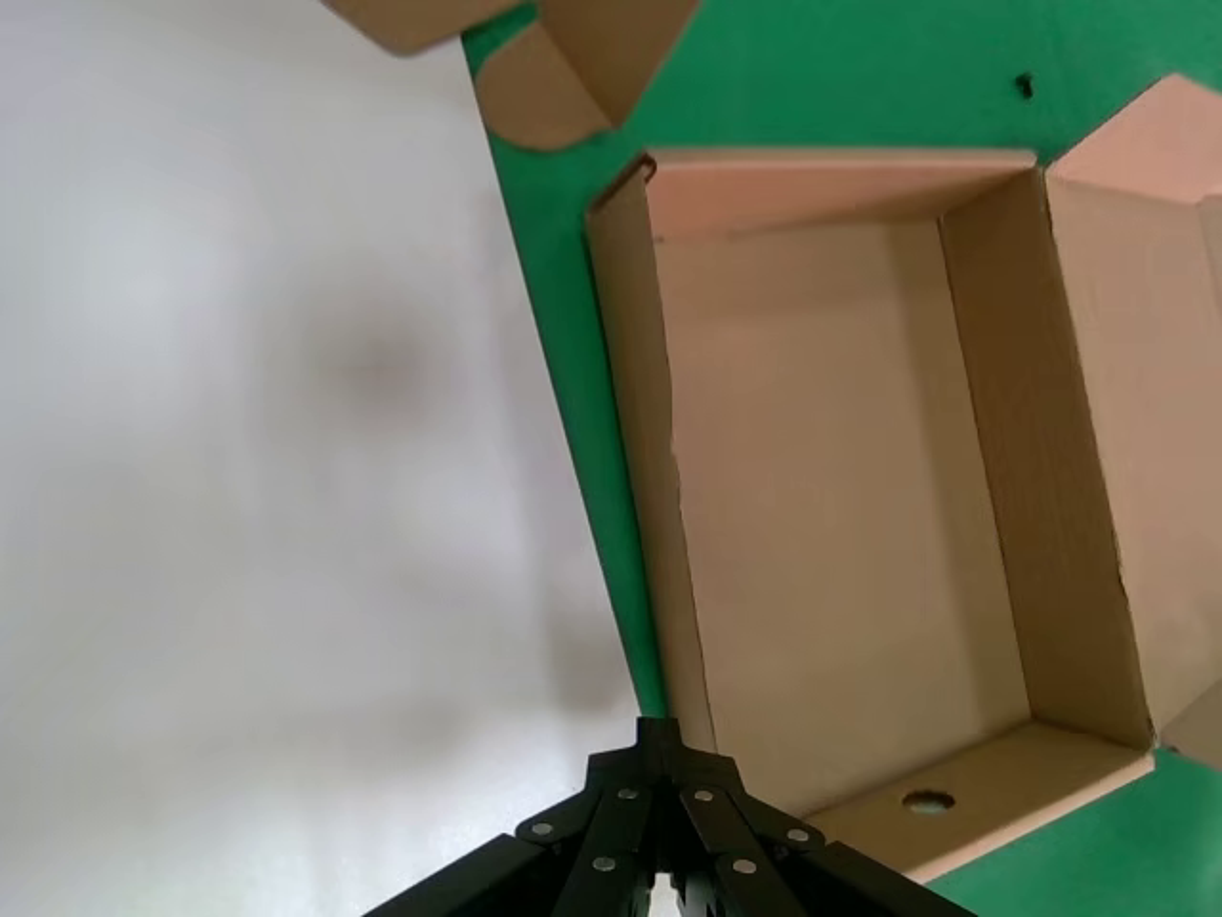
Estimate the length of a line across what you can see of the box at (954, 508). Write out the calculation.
Physical span ~ 23.7 cm
Endpoints: (902, 152), (1004, 841)
Span in pixels = sqrt((1004 - 902)**2 + (841 - 152)**2) = 697 px
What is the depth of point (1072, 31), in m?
0.379
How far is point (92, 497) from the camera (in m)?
0.204
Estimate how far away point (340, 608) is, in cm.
22.6
